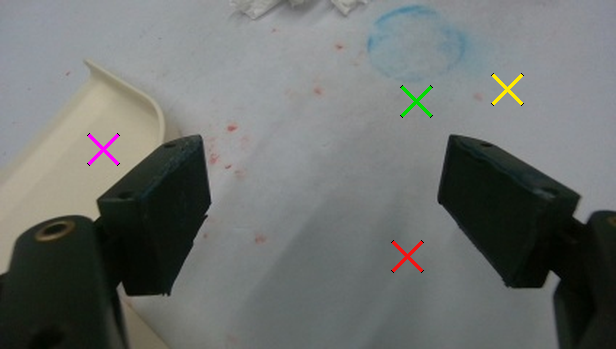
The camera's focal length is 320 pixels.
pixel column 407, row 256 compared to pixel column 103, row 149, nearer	pixel column 407, row 256
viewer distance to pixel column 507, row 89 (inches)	5.3
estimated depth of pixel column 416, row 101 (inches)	5.5
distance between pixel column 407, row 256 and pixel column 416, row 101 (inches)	2.7
